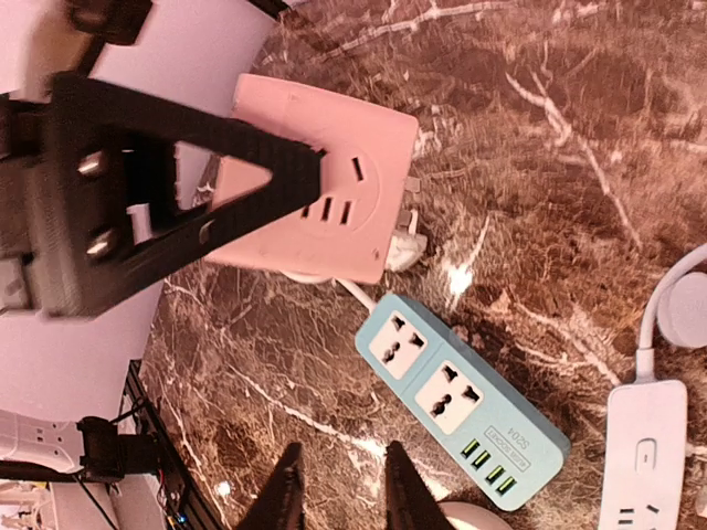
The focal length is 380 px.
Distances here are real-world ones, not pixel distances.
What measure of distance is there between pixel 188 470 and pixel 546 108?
1.857 ft

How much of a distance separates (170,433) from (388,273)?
418 mm

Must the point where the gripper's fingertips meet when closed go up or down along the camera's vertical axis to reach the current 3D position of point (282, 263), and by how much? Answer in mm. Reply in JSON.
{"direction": "up", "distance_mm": 53}

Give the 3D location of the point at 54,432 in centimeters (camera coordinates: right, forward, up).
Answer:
(-35.2, 33.7, -20.3)

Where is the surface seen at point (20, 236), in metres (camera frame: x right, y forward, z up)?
(-0.073, 0.064, 0.007)

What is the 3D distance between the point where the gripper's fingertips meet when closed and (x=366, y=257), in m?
0.062

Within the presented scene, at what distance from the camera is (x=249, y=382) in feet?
1.245

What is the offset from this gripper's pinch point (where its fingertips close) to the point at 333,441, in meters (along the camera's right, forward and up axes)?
(-0.009, 0.198, -0.094)

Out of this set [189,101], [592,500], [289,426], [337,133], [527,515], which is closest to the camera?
[337,133]

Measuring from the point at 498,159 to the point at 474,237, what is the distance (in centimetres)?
6.1

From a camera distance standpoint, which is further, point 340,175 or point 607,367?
point 607,367

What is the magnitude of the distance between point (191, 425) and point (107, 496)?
1.583 feet

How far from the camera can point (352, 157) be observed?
0.113m

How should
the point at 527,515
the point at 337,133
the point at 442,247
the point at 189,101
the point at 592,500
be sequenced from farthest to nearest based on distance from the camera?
1. the point at 189,101
2. the point at 442,247
3. the point at 527,515
4. the point at 592,500
5. the point at 337,133

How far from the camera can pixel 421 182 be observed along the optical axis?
0.293m

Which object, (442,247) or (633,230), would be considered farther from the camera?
(442,247)

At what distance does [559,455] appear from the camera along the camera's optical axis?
15.8 centimetres

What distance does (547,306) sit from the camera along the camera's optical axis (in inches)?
8.25

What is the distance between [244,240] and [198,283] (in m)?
0.427

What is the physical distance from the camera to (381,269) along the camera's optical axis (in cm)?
12.6

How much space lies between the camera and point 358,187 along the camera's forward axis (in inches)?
4.56

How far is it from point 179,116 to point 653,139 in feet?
0.853

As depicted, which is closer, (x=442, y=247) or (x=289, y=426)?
(x=442, y=247)

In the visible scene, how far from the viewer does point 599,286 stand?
19.0 centimetres

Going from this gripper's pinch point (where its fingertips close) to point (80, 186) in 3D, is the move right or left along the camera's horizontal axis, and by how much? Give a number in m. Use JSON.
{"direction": "left", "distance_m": 0.061}

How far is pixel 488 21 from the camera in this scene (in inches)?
10.92

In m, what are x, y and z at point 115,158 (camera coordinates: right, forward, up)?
(-0.056, 0.079, 0.027)
